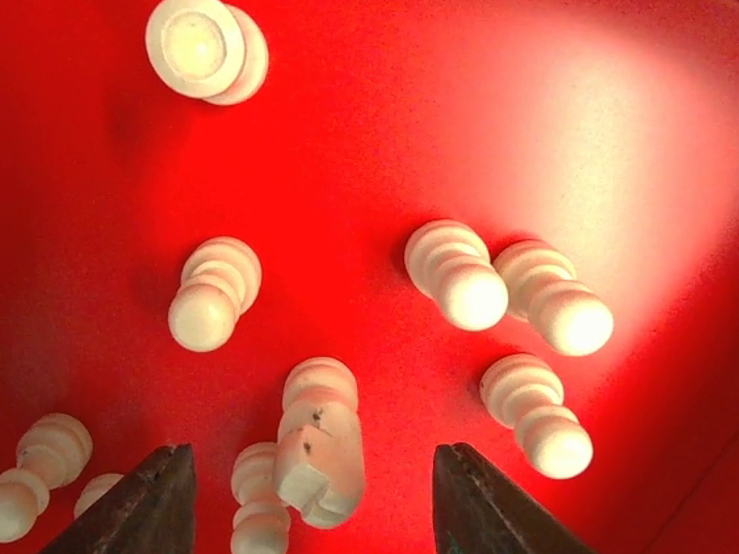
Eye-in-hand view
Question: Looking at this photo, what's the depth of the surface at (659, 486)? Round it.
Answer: 6 inches.

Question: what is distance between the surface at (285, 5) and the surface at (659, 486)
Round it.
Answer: 5 inches.

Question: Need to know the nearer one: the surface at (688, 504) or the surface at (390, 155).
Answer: The surface at (390, 155).

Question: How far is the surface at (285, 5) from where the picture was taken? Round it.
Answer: 4 inches.

